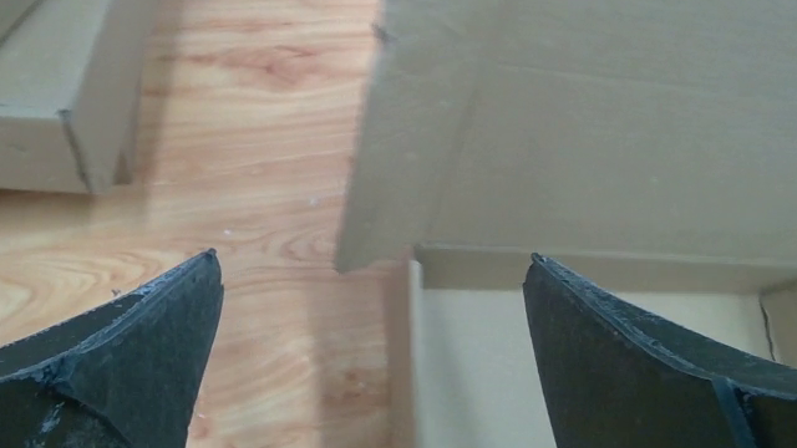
Would turning the camera right swing it toward or away from the box located at <630, 110>? Answer in JSON.
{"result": "toward"}
When the cardboard located at <29, 132> is dragged toward the photo's centre, which side of it trails, left or right? Answer in JSON.
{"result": "left"}
